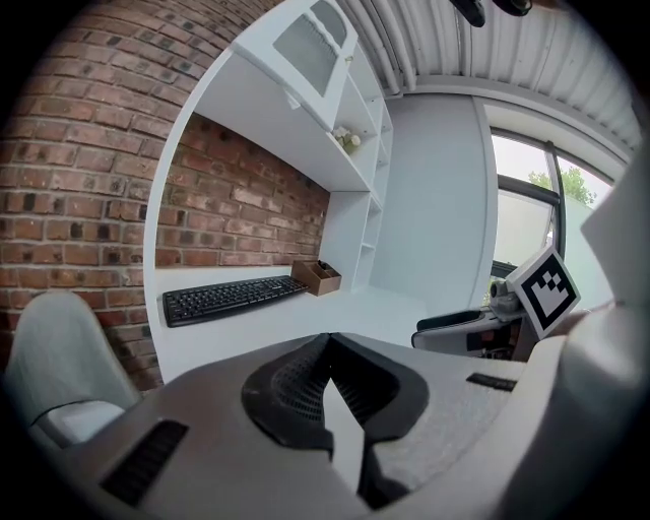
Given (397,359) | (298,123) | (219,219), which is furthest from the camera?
(219,219)

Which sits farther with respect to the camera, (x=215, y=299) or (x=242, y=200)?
(x=242, y=200)

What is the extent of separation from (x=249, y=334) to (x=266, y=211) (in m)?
0.482

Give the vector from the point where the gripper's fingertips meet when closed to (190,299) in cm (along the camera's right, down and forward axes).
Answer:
(-33.7, 4.5, 18.6)

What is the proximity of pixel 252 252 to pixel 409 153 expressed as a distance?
48.52 inches

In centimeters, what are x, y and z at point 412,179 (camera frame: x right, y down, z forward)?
(58.9, -53.9, 89.5)

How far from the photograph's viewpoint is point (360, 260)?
98.7cm

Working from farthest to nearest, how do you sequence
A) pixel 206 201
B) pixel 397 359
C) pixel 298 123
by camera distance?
pixel 206 201 > pixel 298 123 > pixel 397 359

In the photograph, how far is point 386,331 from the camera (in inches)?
16.37

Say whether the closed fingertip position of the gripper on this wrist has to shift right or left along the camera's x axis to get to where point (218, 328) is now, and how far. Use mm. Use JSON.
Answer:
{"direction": "left", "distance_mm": 234}

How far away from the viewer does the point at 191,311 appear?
262 mm

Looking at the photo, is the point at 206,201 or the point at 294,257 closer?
the point at 206,201

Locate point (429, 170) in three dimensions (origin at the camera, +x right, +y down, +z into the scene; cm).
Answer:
(77.8, -66.9, 94.0)

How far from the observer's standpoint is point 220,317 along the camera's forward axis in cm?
30.3

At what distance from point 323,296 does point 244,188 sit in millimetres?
519

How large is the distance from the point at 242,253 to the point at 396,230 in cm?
87.5

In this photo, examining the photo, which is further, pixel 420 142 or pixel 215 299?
pixel 420 142

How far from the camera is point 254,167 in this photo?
0.501m

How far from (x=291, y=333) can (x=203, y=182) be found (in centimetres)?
51.0

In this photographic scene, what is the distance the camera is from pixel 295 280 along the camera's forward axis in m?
0.595

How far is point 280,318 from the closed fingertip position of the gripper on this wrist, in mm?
319

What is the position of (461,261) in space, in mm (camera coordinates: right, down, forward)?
(974, 21, 895)

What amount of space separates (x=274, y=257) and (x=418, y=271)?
87.9 centimetres

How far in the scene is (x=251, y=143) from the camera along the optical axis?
0.458 meters

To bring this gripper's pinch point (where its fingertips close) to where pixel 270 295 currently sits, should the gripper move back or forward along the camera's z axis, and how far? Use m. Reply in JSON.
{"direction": "forward", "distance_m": 0.328}

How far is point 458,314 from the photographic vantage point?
176 mm

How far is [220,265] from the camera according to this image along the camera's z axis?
486mm
